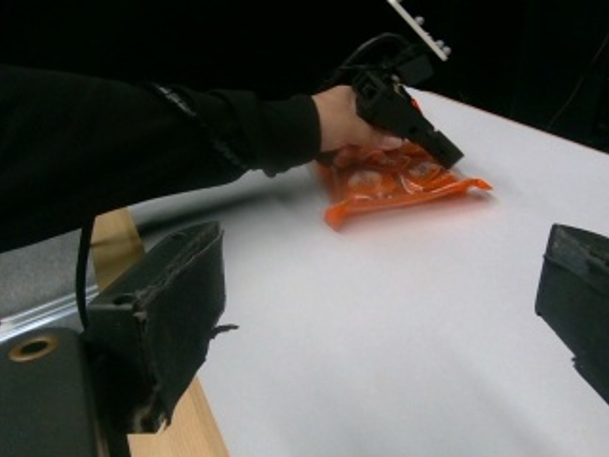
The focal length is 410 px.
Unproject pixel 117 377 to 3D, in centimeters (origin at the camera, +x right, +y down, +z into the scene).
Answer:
(-3.0, 2.4, 6.9)

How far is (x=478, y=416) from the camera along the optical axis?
0.796 ft

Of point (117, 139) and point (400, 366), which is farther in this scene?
point (117, 139)

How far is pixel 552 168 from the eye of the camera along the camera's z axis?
0.45m

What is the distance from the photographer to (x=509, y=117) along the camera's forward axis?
4.804 feet

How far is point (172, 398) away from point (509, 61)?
1.61 meters

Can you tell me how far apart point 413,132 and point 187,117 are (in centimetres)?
21.1

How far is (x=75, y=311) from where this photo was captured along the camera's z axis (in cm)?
134.1

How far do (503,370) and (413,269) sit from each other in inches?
4.44

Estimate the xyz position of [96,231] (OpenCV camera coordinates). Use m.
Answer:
(-0.238, 0.003, 0.495)

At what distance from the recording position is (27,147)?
1.061 ft

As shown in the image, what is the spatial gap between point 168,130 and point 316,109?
0.442 feet

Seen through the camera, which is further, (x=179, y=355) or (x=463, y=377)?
(x=463, y=377)

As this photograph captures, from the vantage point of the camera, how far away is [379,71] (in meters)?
0.38

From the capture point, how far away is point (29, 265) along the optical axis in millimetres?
1570

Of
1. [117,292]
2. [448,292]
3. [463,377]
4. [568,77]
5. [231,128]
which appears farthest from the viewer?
[568,77]

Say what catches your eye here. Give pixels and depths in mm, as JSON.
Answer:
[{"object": "orange packet", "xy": [394, 187], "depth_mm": 421}]

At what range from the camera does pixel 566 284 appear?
0.08m
